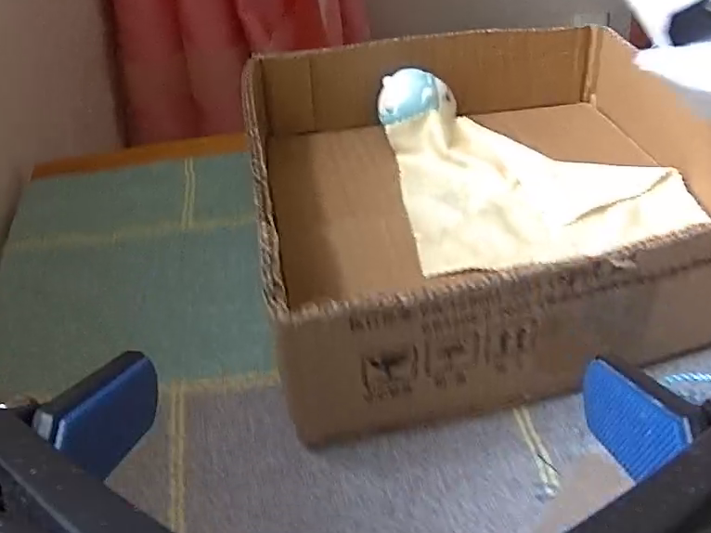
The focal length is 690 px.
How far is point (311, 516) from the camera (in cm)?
24.1
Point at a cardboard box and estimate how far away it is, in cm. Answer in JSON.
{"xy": [376, 345], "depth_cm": 23.9}
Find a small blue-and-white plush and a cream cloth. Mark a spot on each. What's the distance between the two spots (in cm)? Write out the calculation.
Small blue-and-white plush: at (407, 94), depth ≈ 41.8 cm
Cream cloth: at (484, 203), depth ≈ 36.7 cm
Gap across the image ≈ 7.6 cm
Depth gap = 41.8 − 36.7 = 5.1 cm
Straight-line distance = √(gap across the image² + depth gap²) = √(7.6² + 5.1²) = 9.2 cm
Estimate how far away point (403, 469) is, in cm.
25.7
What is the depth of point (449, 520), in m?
0.238
